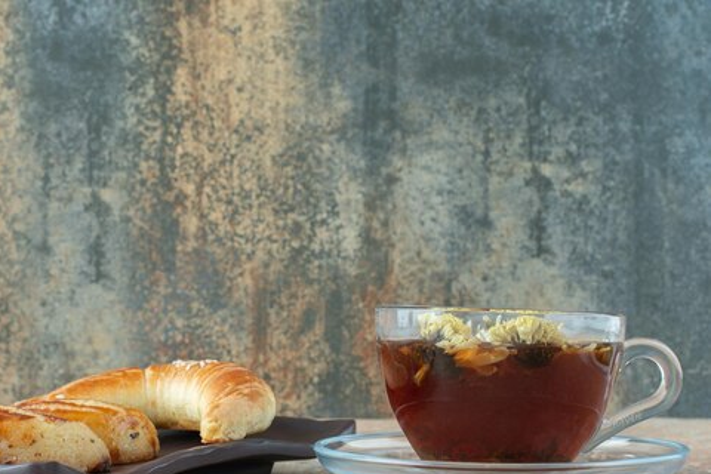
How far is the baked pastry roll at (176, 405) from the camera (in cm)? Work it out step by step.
Edges: (45, 395), (275, 395)
Real size: about 10.2 cm
Size in the image = 275 - 45 = 230 px
Focal length: about 2130 px
Depth = focal length * real size / size in the image = 2130 * 10.2 / 230 = 94.5 cm
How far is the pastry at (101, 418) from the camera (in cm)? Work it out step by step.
Edges: (35, 397), (145, 461)
Real size: about 5.0 cm
Size in the image = sqrt((145 - 35)^2 + (461 - 397)^2) = 127 px
Depth = focal length * real size / size in the image = 2130 * 5.0 / 127 = 83.9 cm
